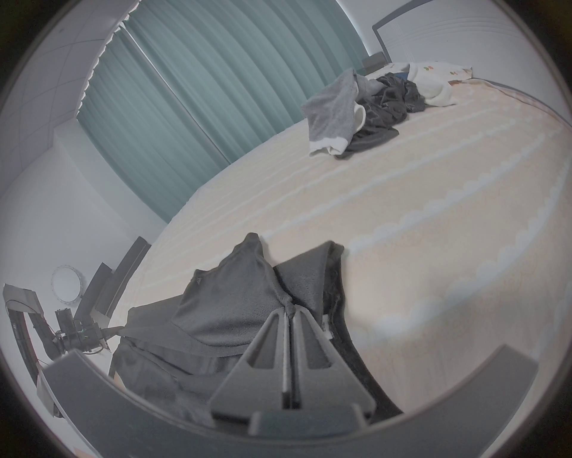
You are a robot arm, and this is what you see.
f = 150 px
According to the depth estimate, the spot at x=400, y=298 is 0.089 meters from the camera.
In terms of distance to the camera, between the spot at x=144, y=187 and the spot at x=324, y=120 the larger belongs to the spot at x=144, y=187.
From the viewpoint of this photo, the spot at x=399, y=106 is 0.228 meters away.
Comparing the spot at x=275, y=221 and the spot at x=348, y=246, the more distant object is the spot at x=275, y=221.
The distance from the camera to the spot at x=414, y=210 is 0.124 meters.
